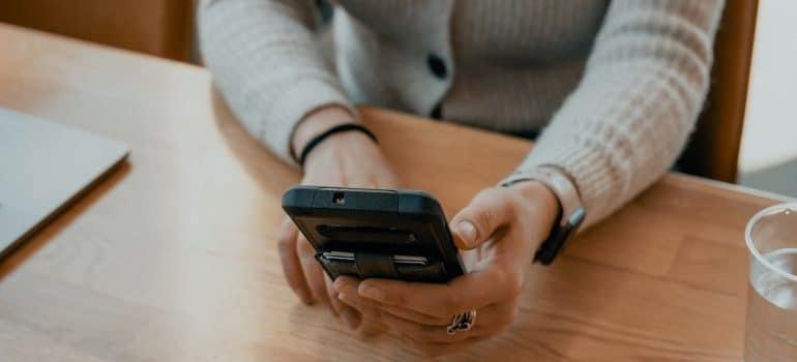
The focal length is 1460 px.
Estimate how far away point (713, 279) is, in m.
0.795
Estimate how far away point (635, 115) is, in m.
0.866
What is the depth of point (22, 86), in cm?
95.1
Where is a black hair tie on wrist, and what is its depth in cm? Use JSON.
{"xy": [331, 132], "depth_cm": 88.3}
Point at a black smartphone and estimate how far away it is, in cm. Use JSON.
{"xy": [376, 232], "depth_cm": 68.0}
